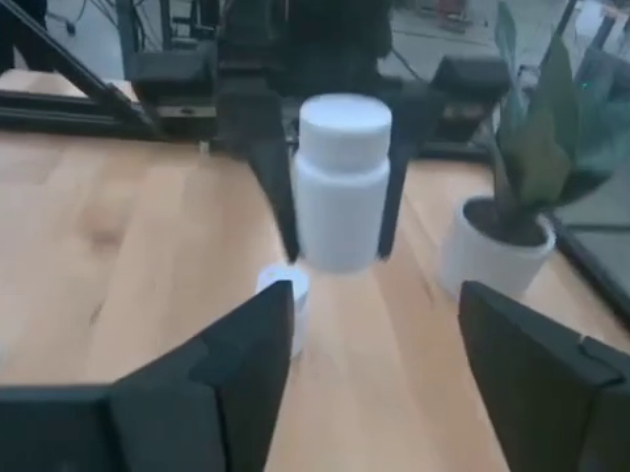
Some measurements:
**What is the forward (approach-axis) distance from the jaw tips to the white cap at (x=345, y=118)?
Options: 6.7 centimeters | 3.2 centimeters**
6.7 centimeters

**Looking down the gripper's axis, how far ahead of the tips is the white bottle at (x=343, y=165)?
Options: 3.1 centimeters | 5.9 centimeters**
5.9 centimeters

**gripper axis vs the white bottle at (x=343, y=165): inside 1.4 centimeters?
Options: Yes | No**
No

